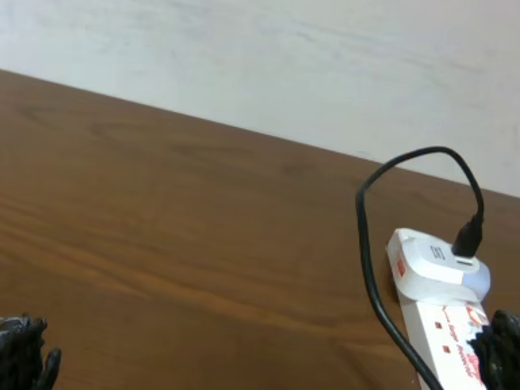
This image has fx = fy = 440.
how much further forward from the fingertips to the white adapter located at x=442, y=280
The approach depth from the fingertips to the white adapter located at x=442, y=280 is about 20.0 cm.

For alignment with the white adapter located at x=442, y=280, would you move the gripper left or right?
The lateral correction needed for the white adapter located at x=442, y=280 is to the right.

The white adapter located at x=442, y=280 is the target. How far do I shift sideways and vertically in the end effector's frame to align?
To line the gripper up with the white adapter located at x=442, y=280 in its own frame, it should move 13.9 cm right and 11.9 cm down.

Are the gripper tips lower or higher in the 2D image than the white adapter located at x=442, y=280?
In the 2D image, the gripper tips appear lower than the white adapter located at x=442, y=280.

